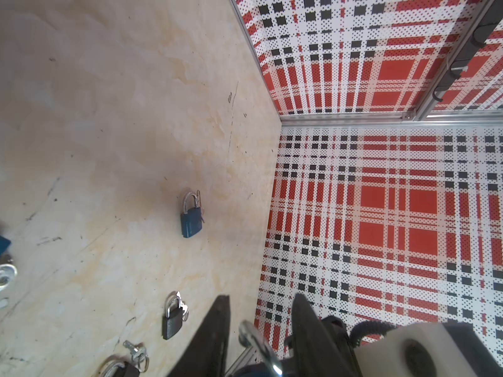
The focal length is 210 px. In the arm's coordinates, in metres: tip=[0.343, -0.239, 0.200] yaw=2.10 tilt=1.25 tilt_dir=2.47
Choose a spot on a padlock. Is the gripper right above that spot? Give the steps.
Padlock: at (192, 219)
Where the gripper would land: (13, 251)
Offset right in the picture ≈ 0.185 m
Offset up in the picture ≈ -0.021 m (measured parallel to the ground, though from here the point appears above the landing spot)
Picture right, in the arm's axes = (cos(yaw), sin(yaw)) = (cos(2.10), sin(2.10)) = (-0.505, 0.863)
Picture up, in the arm's axes = (-sin(yaw), cos(yaw)) = (-0.863, -0.505)
Move = offset right · picture right + offset up · picture up = 0.185 · (-0.505, 0.863) + (-0.021) · (-0.863, -0.505) = (-0.075, 0.170) m
New position = tip + move = (0.343, -0.239) + (-0.075, 0.170) = (0.268, -0.069) m
Length of the move = √((-0.075)² + 0.170²) = 0.186 m
Lined up (within 0.02 m)? 0.186 ≥ 0.02, so no
